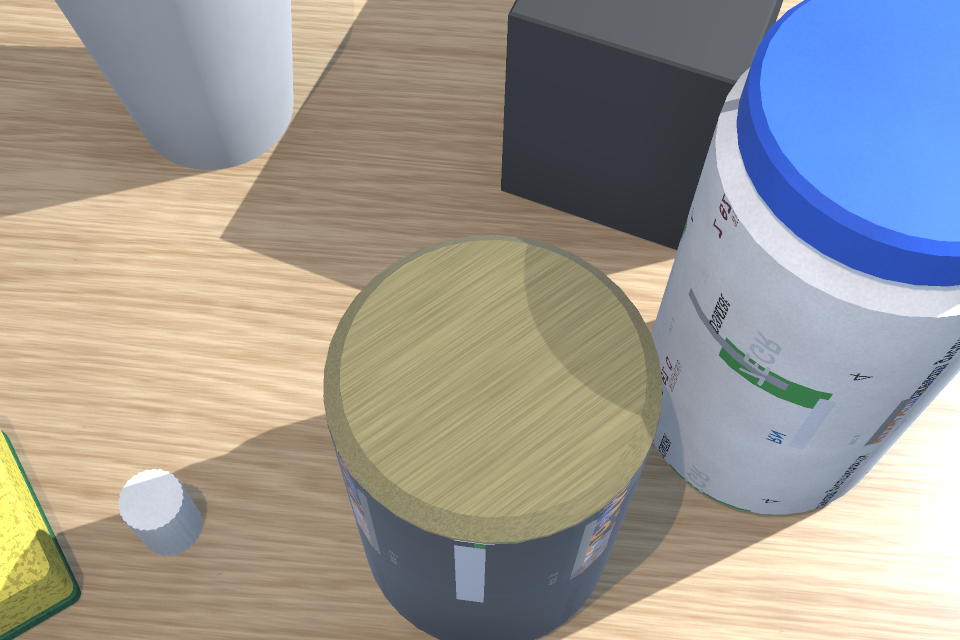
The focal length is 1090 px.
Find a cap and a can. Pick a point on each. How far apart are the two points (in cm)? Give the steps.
Cap: at (160, 512), depth ≈ 30.7 cm
Can: at (491, 431), depth ≈ 22.8 cm
Difference across the image ≈ 9.7 cm
Depth difference = 30.7 - 22.8 = 7.9 cm
Total distance = √(difference across the image² + depth difference²) = √(9.7² + 7.9²) = 12.5 cm
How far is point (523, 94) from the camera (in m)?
0.34
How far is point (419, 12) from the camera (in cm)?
43.1
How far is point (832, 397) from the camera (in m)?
0.26
